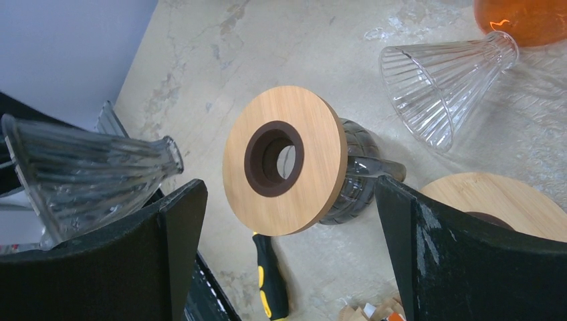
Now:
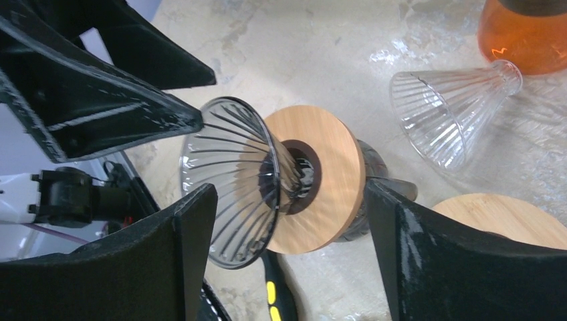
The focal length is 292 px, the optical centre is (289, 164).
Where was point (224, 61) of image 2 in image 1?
[222, 47]
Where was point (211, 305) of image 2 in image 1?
[211, 287]
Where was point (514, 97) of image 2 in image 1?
[511, 71]
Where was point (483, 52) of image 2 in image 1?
[480, 24]
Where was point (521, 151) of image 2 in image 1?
[517, 128]
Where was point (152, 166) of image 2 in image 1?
hidden
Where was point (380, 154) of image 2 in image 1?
[372, 135]
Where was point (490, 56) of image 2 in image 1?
[487, 28]
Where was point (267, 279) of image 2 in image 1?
[258, 264]
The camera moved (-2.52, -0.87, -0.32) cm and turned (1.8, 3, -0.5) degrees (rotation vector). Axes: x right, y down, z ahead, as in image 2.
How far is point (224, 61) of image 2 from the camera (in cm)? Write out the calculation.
Same point in image 1: (222, 47)
Lens distortion: small
Without the rotation = (222, 47) rotated by (-1.8, -3, 0.5) degrees = (208, 55)
Parallax in x = 208 - 224 = -16 px
Pixels from centre = 208 - 289 = -81 px
Depth = (focal length · move right - pixels from centre · move ahead) / parallax = (292 · (-2.52) - (-81) · (-0.32)) / (-16) = (-735.84 - 25.92) / (-16) = -761.76 / (-16) = 47.6 cm
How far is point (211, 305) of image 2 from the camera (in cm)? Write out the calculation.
Same point in image 1: (211, 287)
Lens distortion: small
Without the rotation = (211, 287) rotated by (-1.8, -3, 0.5) degrees = (192, 299)
Parallax in x = 192 - 211 = -19 px
Pixels from centre = 192 - 289 = -97 px
Depth = (focal length · move right - pixels from centre · move ahead) / parallax = (292 · (-2.52) - (-97) · (-0.32)) / (-19) = (-735.84 - 31.04) / (-19) = -766.88 / (-19) = 40.4 cm
